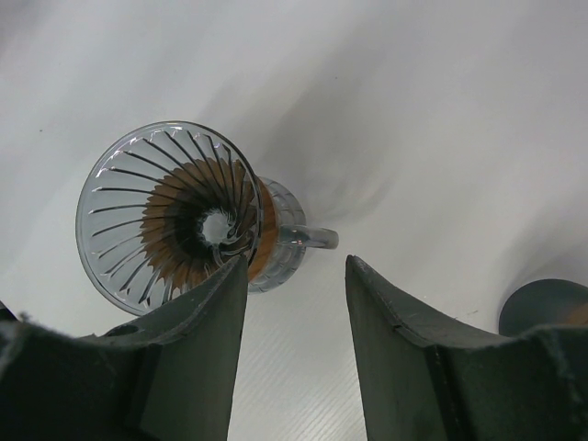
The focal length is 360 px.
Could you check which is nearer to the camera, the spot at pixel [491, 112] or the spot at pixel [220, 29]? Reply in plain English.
The spot at pixel [491, 112] is the nearer one.
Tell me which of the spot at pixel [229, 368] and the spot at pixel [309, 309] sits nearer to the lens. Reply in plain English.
That would be the spot at pixel [229, 368].
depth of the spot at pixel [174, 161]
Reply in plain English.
Depth: 8.8 inches.
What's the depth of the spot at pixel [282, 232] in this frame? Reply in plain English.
Roughly 10.2 inches from the viewpoint.
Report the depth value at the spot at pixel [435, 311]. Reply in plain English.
Depth: 3.5 inches.
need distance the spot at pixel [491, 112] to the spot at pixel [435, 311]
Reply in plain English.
About 12.1 inches, straight-line.
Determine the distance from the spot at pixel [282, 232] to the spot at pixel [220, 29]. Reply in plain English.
Close to 10.0 inches.
